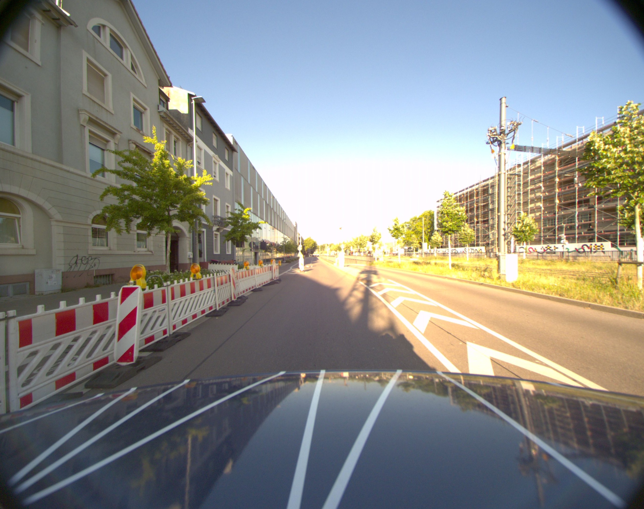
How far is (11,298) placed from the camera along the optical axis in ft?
25.5

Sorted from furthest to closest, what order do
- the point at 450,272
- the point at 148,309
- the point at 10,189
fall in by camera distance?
the point at 450,272 → the point at 10,189 → the point at 148,309

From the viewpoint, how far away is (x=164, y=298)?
4072 millimetres

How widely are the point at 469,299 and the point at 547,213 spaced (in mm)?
54530

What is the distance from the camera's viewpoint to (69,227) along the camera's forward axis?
954cm

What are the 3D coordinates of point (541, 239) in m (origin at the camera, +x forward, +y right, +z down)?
(45.59, 43.96, -3.46)

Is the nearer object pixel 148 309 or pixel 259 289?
pixel 148 309

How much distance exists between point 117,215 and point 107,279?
15.9 feet

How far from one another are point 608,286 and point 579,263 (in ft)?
69.3

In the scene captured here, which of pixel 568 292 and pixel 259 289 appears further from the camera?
pixel 259 289

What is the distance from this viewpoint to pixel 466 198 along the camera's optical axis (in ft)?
249

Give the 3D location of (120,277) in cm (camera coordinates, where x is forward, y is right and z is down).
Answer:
(1199, -1073, 110)

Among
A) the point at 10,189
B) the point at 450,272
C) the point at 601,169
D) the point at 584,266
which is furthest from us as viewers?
the point at 584,266

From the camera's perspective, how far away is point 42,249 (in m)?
8.71

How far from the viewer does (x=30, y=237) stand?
8349 mm

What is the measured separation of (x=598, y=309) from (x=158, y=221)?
14560 millimetres

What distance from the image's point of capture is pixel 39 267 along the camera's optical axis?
28.2 ft

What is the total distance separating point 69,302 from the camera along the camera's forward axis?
8029 mm

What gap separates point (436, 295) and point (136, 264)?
15.8 meters

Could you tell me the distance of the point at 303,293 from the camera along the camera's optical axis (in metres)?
9.99

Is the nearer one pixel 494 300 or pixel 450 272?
pixel 494 300

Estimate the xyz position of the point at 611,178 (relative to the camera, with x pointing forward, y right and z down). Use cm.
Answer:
(716, 912, -248)

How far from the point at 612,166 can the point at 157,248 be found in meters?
21.4
